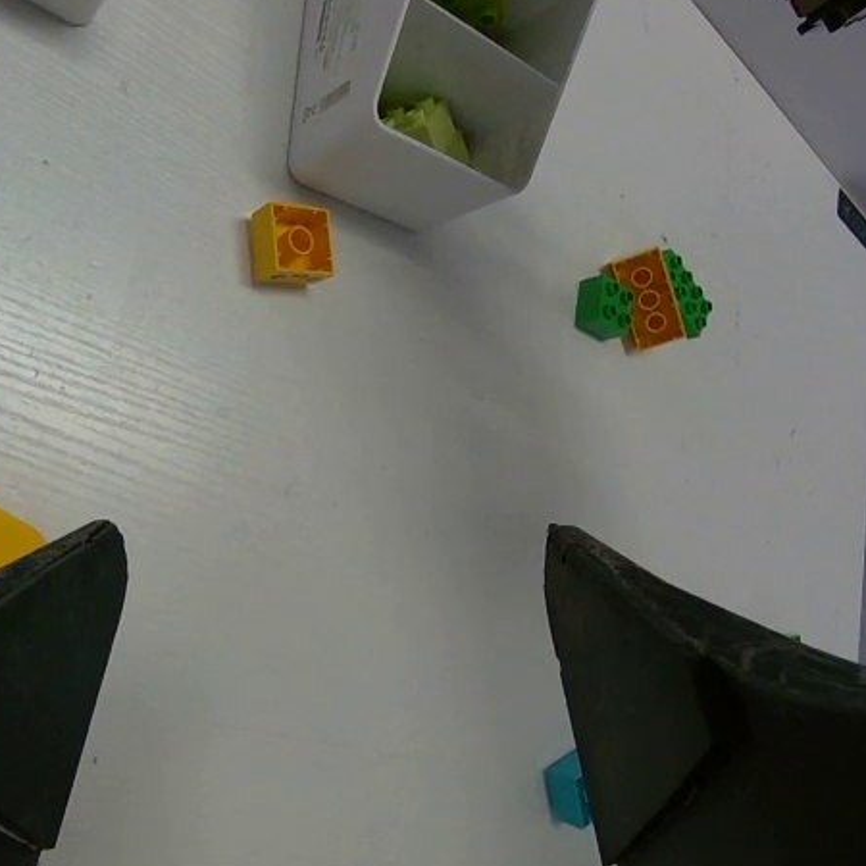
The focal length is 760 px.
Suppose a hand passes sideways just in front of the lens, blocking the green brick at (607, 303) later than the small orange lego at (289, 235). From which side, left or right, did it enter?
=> Left
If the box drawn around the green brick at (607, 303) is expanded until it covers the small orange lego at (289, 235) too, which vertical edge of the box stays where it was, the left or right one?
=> Right
